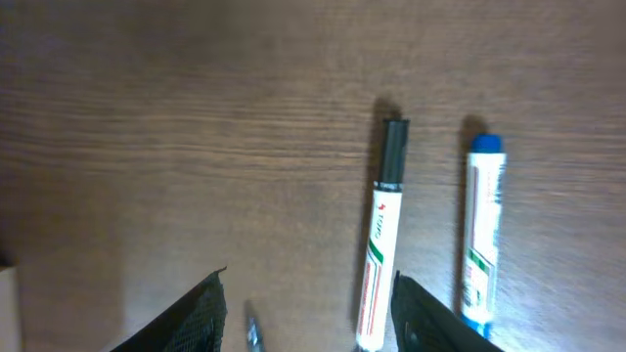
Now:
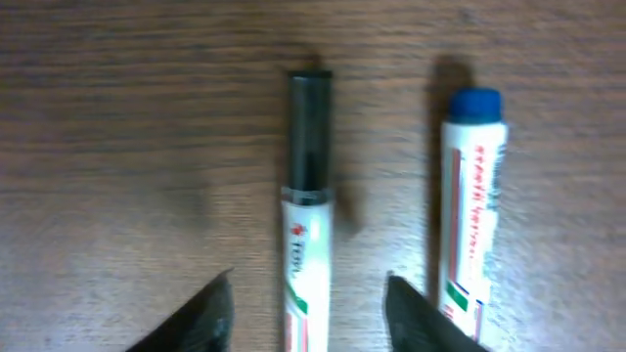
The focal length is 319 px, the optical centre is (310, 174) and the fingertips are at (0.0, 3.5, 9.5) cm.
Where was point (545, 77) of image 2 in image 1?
[526, 132]
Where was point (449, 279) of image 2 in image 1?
[471, 248]
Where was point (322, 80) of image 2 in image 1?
[404, 125]
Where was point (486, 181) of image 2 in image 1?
[493, 186]
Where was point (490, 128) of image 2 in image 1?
[495, 156]
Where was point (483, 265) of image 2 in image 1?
[493, 239]
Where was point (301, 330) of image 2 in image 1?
[376, 274]
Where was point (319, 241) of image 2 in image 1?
[394, 215]
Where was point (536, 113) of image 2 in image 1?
[522, 152]
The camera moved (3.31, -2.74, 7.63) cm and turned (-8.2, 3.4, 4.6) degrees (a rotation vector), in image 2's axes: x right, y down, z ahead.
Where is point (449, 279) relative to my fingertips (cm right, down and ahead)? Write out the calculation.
Same point in image 1: (471, 248)
Lens distortion: small
Without the rotation = (471, 248) rotated by (8.2, -3.4, -4.6) degrees = (448, 188)
Disparity in y = 188 - 279 = -91 px
Pixels from centre = 188 - 174 = 14 px
Depth = (focal length · move down - pixels from centre · move ahead) / disparity = (319 · (-2.74) - 14 · 7.63) / (-91) = (-874.06 - 106.82) / (-91) = -980.88 / (-91) = 10.8 cm
Right of the camera = (x - centre x) · depth / focal length = (449 - 310) · 10.8 / 319 = 4.7 cm
Down from the camera = (y - centre y) · depth / focal length = (279 - 174) · 10.8 / 319 = 3.6 cm
Offset = (right, down, depth) - fingertips = (4.7, 3.6, 10.8) - (0.0, 3.5, 9.5) = (4.7, 0.1, 1.3) cm
Would closing now pinch that exact spot? maybe
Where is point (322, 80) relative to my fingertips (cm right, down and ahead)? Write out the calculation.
Same point in image 1: (404, 125)
Lens distortion: small
Without the rotation = (404, 125) rotated by (8.2, -3.4, -4.6) degrees = (380, 71)
Disparity in x = 380 - 322 = 58 px
Pixels from centre = 380 - 310 = 70 px
Depth = (focal length · move right - pixels from centre · move ahead) / disparity = (319 · 3.31 - 70 · 7.63) / 58 = (1055.89 - 534.1) / 58 = 521.79 / 58 = 9.0 cm
Right of the camera = (x - centre x) · depth / focal length = (322 - 310) · 9.0 / 319 = 0.3 cm
Down from the camera = (y - centre y) · depth / focal length = (80 - 174) · 9.0 / 319 = -2.7 cm
Offset = (right, down, depth) - fingertips = (0.3, -2.7, 9.0) - (0.0, 3.5, 9.5) = (0.3, -6.2, -0.5) cm
Would closing now pinch that exact spot? no
